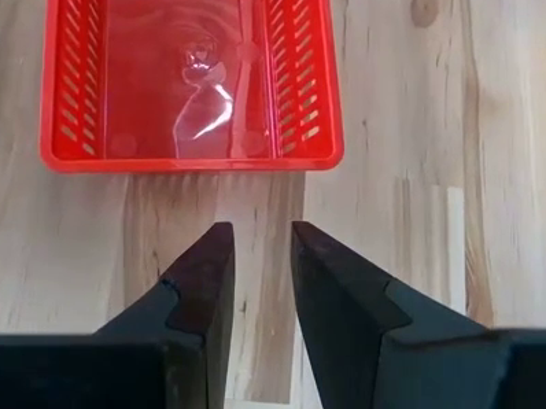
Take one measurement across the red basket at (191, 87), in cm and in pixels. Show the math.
True span ≈ 11.2 cm
Opposite edges: (45, 43), (332, 43)
Apparent span = 332 − 45 = 287 px
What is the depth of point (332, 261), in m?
0.082
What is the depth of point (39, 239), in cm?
20.4
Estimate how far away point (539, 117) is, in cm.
25.2
